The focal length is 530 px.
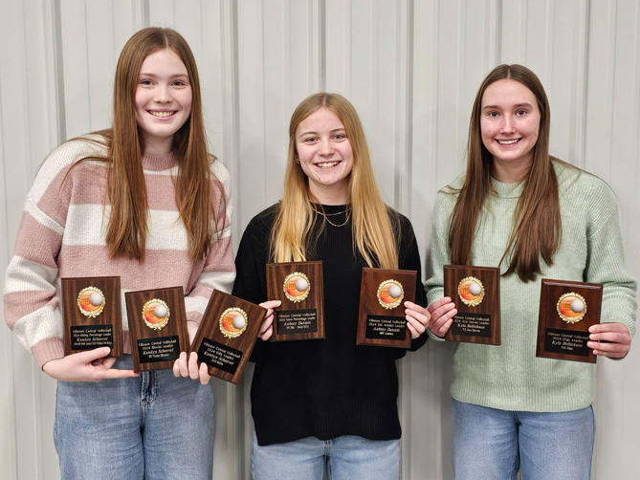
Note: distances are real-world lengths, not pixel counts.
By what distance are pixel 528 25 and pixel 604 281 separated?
3.45 feet

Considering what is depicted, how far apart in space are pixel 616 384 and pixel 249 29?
6.88ft

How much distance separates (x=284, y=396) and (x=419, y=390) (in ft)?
2.38

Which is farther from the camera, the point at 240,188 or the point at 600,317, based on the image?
the point at 240,188

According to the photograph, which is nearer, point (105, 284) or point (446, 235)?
point (105, 284)

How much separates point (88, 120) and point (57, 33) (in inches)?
13.7

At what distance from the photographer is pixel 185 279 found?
5.61ft

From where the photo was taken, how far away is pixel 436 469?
2.26 metres

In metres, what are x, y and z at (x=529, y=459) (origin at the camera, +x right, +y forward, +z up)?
(0.71, 1.83, -0.75)

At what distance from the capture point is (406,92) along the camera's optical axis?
6.95 ft

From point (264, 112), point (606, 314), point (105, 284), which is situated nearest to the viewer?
point (105, 284)

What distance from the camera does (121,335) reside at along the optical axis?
1551mm

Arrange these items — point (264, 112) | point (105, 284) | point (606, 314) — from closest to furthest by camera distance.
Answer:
point (105, 284) < point (606, 314) < point (264, 112)

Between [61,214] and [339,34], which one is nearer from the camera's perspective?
[61,214]

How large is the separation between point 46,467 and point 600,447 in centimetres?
229

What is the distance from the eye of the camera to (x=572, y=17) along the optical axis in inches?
82.9

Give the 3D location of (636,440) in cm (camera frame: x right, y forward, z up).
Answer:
(133, 226, -84)

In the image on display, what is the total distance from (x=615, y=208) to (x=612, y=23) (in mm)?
815

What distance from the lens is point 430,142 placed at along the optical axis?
2.15m

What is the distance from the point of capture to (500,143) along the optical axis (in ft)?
5.88

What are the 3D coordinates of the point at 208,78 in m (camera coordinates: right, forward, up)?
(-0.44, 2.08, 0.64)

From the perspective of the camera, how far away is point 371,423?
5.70 ft

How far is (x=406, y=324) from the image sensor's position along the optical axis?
1667 millimetres
